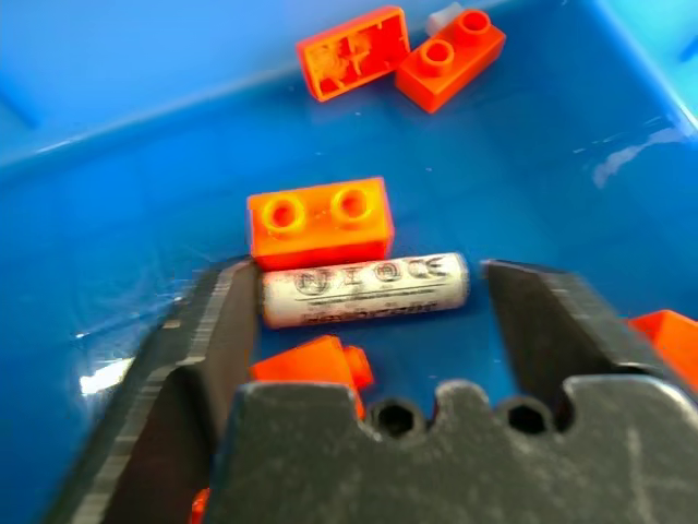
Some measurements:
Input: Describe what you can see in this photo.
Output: A blue plastic surface, which looks like the inside of a tray or bin, holds several orange-red toy bricks and a pale battery with dark printing. The battery lies next to one of the bricks near the middle. Dark, blurry gripper parts reach in from the bottom of the picture.
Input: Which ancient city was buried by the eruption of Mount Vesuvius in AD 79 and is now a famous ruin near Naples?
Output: Pompeii
Input: From this vantage point, how far off is the silvery battery near (364, 289)? Roughly is fine. Spell it out.
Output: One hundred two millimetres.
Input: Depth reading at the orange brick near (319, 223)? Roughly is fine. Spell it out.
Output: One hundred millimetres.
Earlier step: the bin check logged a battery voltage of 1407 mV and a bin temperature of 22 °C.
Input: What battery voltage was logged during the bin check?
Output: 1407 mV
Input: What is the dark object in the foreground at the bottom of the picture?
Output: It is a dark gripper with two jaws reaching forward.
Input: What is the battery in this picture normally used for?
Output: Powering small electronic devices
